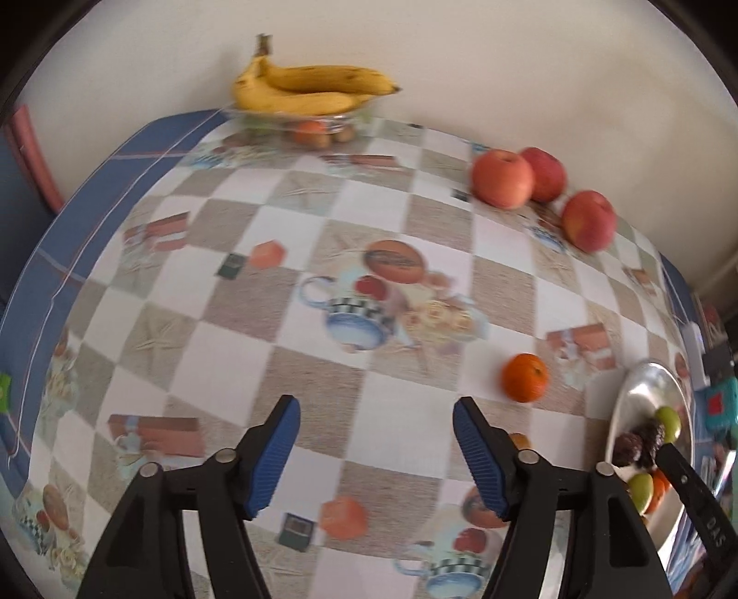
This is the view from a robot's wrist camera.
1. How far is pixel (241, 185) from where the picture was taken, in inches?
Roughly 9.7 in.
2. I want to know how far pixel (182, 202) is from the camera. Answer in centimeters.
Its depth is about 23.1 cm.
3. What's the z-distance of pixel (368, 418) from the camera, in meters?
Close to 0.174 m.
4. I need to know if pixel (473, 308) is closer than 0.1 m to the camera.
no
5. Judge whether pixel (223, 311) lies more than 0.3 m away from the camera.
no
